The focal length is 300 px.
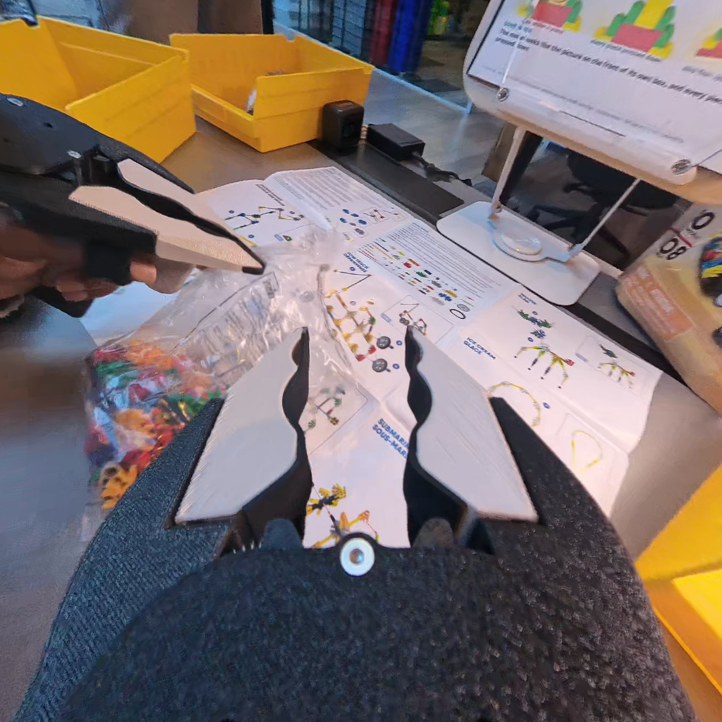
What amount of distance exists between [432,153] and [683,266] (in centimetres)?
264.7

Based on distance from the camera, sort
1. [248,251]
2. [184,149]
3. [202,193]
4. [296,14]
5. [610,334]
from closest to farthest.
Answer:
[248,251] < [610,334] < [202,193] < [184,149] < [296,14]

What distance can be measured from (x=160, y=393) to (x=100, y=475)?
5.8 cm

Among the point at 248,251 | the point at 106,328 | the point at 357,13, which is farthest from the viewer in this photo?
the point at 357,13

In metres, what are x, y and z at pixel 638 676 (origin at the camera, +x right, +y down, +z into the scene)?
(0.039, 0.044, 0.042)

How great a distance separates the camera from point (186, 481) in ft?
0.22

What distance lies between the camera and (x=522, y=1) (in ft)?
1.05

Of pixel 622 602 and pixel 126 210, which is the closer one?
pixel 622 602

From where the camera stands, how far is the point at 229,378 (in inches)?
8.42

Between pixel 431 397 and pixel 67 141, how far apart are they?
0.24 metres

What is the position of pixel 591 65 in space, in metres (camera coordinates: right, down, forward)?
(0.229, -0.294, 0.302)

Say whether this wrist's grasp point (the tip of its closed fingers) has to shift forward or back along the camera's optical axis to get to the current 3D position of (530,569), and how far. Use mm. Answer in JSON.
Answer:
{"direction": "back", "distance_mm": 99}

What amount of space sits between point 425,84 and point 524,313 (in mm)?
4884

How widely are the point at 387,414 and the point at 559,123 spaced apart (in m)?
0.35

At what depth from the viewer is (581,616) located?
0.05 metres

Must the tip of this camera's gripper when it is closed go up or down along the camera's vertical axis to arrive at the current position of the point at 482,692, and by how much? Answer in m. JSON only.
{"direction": "down", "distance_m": 0.056}

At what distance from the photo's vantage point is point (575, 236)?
1.92 meters

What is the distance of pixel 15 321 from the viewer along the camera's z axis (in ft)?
0.86

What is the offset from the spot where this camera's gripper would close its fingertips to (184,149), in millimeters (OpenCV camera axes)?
(-283, -324, 333)

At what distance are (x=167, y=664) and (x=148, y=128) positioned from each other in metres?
0.57

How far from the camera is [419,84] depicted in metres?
3.76

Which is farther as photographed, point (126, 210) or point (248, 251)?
point (248, 251)

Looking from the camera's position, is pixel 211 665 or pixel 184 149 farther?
pixel 184 149

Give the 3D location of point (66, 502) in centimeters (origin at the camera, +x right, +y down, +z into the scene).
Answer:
(-18.8, 9.0, 19.3)

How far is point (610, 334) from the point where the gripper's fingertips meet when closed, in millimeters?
384

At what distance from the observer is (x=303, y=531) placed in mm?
202

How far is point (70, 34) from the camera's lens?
44.4 cm
